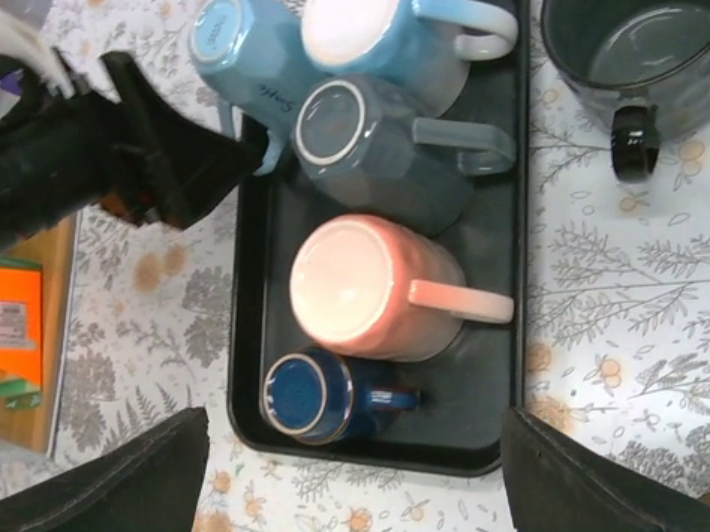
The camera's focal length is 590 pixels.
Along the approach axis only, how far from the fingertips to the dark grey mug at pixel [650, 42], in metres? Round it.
That'd be 0.27 m.
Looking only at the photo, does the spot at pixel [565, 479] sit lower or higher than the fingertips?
In the photo, the spot at pixel [565, 479] appears lower than the fingertips.
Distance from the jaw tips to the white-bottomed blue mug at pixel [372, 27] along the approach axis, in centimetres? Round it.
About 28 cm, forward only.
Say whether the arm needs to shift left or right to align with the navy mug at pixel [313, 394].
For the navy mug at pixel [313, 394], it's left.
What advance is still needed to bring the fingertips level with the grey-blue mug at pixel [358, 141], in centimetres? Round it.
About 20 cm, forward only.
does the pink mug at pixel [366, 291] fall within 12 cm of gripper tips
no
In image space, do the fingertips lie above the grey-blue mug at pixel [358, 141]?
No.
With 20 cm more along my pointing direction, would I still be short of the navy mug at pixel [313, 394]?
no
